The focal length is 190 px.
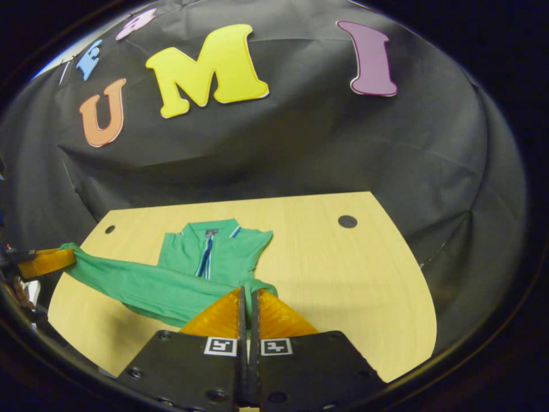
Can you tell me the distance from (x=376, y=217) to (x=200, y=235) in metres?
0.512

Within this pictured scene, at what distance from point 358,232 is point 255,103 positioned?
0.467 meters

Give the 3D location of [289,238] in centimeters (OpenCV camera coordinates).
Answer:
(3.9, 9.2, 45.1)

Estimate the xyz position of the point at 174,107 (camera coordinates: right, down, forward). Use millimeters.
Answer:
(-285, -340, 414)

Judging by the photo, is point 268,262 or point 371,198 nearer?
point 268,262

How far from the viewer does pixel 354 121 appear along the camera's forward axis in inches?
16.91

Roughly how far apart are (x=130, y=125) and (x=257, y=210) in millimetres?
573

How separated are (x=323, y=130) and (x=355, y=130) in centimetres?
9.9

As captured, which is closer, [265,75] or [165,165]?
[265,75]

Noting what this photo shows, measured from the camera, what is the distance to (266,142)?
0.498 metres

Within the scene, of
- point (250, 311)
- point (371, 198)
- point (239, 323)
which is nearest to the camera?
point (239, 323)

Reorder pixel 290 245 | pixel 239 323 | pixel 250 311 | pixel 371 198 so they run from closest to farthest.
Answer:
pixel 239 323, pixel 250 311, pixel 290 245, pixel 371 198

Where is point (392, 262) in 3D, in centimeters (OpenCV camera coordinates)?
(28.8, 14.6, 35.3)

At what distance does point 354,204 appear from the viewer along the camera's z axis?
551 millimetres

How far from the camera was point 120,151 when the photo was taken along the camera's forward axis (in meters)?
0.493

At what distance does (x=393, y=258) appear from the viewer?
0.361 meters

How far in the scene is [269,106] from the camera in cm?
41.9

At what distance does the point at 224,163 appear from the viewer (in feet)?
1.798

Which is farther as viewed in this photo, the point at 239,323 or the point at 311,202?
the point at 311,202

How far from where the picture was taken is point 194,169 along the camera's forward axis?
56.1 centimetres

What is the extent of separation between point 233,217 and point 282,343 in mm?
489

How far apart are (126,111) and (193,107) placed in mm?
285

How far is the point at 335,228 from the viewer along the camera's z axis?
18.51 inches
